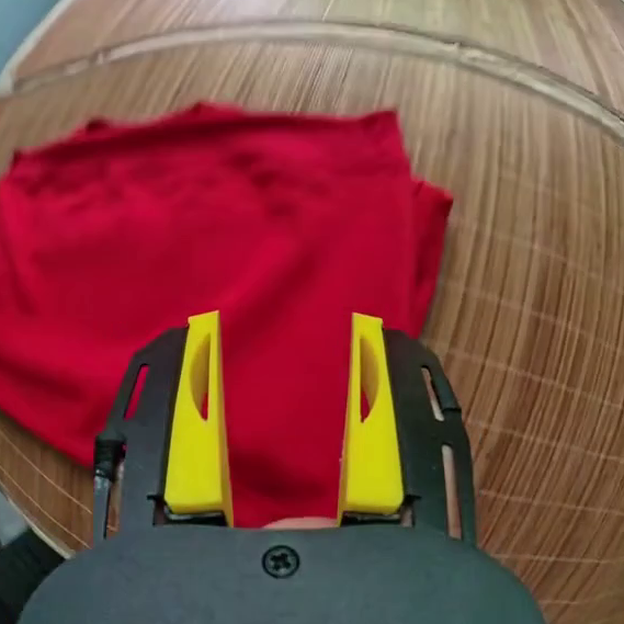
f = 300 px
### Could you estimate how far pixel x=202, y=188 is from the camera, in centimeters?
24.6 centimeters

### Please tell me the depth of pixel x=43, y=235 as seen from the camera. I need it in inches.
10.4 inches

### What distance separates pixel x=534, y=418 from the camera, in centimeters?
21.0 centimeters

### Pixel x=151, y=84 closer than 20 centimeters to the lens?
No

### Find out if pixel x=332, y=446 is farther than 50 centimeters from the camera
No

